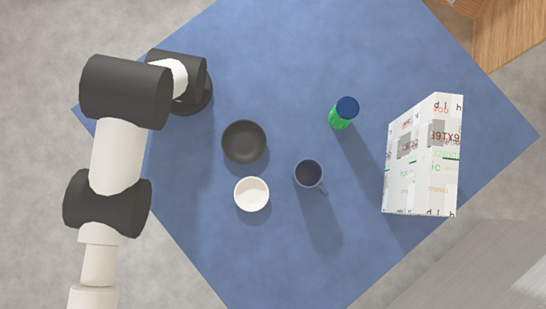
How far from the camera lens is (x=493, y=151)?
3.559ft

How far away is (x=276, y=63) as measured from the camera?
1108 millimetres

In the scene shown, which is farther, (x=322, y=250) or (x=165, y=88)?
(x=322, y=250)

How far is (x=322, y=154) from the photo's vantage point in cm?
108.1

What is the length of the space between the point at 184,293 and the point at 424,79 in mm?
1211

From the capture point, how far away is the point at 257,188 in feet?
3.496

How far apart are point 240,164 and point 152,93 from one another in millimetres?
409

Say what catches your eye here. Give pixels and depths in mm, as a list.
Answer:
- box (424, 158): 799 mm
- bowl (251, 194): 1064 mm
- can (344, 113): 957 mm
- mug (309, 175): 1070 mm

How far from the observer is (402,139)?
37.52 inches

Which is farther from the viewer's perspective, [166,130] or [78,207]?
[166,130]

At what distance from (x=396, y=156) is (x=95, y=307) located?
0.671 meters

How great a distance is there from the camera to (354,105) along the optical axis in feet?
3.147

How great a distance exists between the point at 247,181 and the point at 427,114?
0.454 m

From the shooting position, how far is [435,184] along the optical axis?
0.761m

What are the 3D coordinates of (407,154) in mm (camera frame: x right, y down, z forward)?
(281, -1, 907)

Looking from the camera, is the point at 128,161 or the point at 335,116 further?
the point at 335,116

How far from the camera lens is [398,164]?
967 millimetres

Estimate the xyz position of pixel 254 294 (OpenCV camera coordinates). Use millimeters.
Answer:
(-43, 330, 1039)
